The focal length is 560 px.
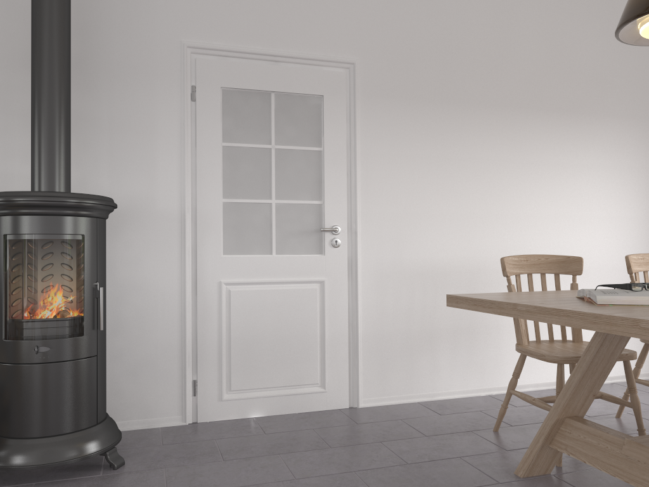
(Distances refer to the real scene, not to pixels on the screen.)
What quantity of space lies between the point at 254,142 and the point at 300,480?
1826 millimetres

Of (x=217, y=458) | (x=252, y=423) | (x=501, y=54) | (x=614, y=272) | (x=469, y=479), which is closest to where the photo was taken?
(x=469, y=479)

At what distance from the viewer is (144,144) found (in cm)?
301

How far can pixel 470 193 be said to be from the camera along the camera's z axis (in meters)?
3.61

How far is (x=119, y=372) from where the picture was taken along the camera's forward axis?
2.94 metres

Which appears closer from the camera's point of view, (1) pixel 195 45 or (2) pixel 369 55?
(1) pixel 195 45

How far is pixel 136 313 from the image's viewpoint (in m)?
2.98

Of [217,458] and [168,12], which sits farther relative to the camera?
[168,12]

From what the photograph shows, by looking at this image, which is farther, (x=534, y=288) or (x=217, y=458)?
(x=534, y=288)

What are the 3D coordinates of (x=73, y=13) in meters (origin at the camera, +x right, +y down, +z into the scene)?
(-1.30, -1.19, 2.91)

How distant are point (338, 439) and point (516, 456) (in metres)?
0.83

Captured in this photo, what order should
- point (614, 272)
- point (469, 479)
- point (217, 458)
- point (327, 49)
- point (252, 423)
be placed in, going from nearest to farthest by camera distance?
point (469, 479)
point (217, 458)
point (252, 423)
point (327, 49)
point (614, 272)

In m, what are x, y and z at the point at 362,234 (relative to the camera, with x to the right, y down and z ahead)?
(0.23, -0.05, 3.38)

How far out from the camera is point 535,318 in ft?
5.68

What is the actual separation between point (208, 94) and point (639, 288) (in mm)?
2332

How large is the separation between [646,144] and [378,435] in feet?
9.63

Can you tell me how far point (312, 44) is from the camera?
3306 mm

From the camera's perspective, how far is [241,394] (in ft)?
10.3

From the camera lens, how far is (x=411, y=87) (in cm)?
350

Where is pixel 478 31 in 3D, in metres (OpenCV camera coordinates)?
(1.00, -1.38, 3.65)

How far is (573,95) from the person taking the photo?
12.7 feet

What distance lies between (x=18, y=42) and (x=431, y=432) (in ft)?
9.42

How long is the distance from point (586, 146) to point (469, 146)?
3.05 feet
